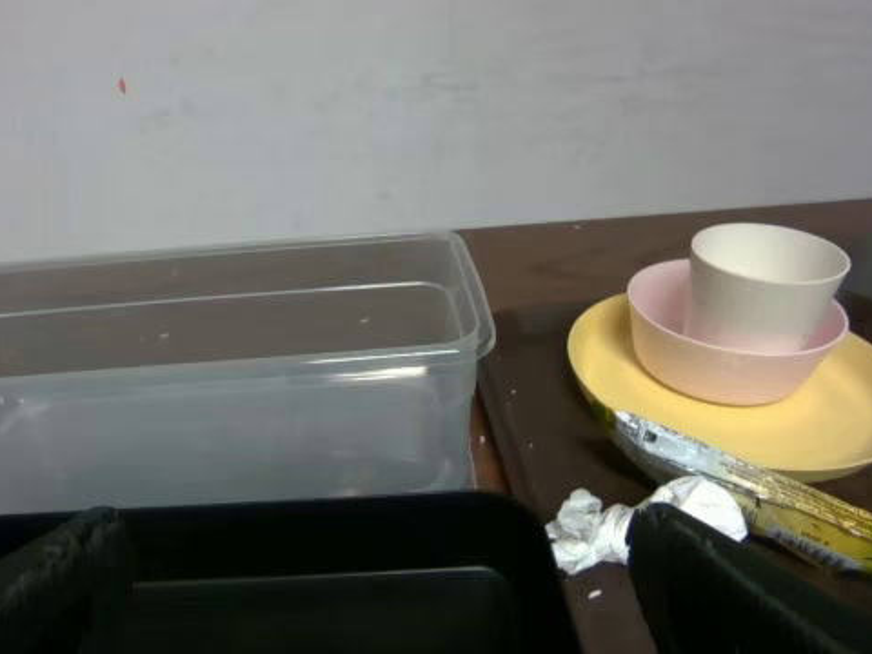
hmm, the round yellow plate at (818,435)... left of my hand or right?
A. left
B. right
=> B
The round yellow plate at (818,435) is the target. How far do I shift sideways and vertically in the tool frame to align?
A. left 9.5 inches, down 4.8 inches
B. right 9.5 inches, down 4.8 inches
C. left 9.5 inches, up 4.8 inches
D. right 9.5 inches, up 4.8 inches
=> B
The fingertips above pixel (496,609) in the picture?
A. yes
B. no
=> A
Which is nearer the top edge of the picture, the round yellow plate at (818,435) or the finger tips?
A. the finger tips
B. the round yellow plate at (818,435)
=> B
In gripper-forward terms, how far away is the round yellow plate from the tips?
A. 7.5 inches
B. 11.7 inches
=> A
